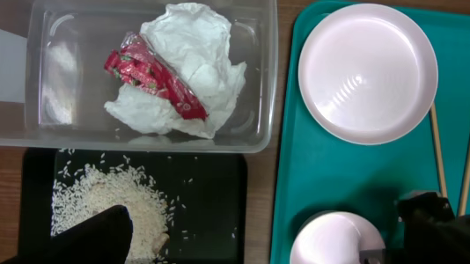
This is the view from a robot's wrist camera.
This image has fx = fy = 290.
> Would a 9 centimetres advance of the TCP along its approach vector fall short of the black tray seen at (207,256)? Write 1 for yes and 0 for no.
1
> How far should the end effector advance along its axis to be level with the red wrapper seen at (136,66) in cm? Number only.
26.9
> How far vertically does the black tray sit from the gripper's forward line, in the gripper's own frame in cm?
26.0 down
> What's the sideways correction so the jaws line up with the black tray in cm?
8.3 left
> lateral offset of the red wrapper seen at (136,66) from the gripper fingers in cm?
16.1 left
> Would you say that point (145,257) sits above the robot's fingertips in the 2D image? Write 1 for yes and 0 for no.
0
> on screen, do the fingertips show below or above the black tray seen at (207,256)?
above
